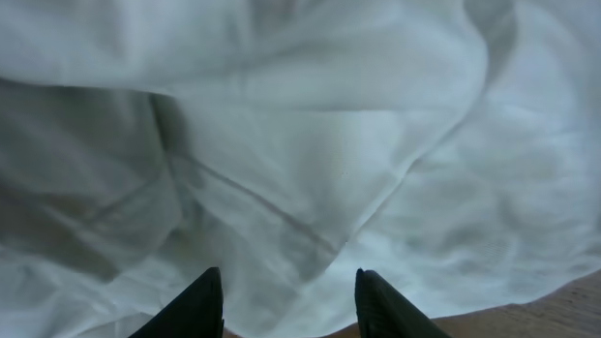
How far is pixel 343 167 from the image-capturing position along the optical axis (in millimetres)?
97

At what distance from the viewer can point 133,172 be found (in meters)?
0.105

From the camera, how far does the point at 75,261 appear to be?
106 mm

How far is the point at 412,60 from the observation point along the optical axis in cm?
6.5

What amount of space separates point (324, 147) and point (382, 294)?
0.044 metres

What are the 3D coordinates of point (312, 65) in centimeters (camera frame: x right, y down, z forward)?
(0.2, -2.2, 6.8)

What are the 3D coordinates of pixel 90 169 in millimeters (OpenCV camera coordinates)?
(-68, 0, 99)

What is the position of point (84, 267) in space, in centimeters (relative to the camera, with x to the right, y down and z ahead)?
(-7.5, 3.5, 10.8)

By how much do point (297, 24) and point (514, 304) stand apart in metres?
0.132

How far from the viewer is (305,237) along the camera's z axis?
0.115 metres

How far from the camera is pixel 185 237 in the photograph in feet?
0.415

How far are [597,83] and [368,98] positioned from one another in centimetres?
5.2

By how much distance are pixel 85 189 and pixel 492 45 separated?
120 mm

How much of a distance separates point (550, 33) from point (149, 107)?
0.109m

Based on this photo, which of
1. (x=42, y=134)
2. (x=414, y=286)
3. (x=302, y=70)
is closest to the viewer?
(x=302, y=70)

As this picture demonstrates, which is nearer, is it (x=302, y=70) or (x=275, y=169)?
(x=302, y=70)

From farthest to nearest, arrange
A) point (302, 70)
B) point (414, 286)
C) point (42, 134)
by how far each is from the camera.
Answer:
point (414, 286), point (42, 134), point (302, 70)

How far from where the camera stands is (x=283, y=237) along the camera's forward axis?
117mm

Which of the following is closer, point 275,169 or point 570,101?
point 570,101

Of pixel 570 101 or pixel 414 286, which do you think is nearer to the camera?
pixel 570 101

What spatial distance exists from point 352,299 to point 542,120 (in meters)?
0.091

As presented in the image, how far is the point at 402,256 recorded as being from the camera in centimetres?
11.0

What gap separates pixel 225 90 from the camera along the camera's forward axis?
0.075 metres
